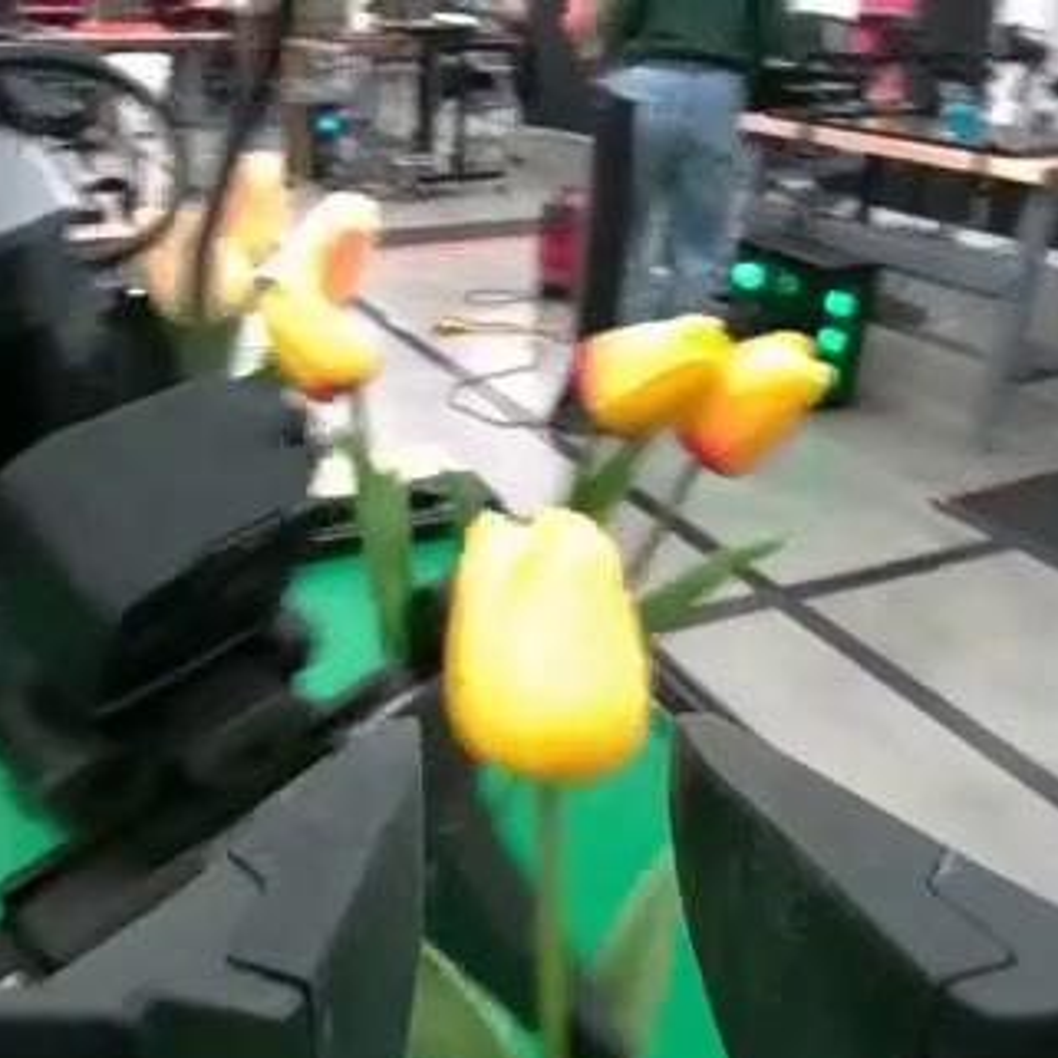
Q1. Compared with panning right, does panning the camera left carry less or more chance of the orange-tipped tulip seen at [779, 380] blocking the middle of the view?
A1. less

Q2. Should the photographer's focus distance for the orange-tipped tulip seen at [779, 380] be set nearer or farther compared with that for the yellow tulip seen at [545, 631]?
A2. farther

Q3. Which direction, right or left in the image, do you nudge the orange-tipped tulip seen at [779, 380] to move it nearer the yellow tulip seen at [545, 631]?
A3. left

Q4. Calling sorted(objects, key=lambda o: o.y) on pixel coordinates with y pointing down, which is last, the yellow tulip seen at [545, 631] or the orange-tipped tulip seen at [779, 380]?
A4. the yellow tulip

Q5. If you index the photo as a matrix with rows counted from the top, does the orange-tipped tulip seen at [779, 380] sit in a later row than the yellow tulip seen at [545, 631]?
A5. no

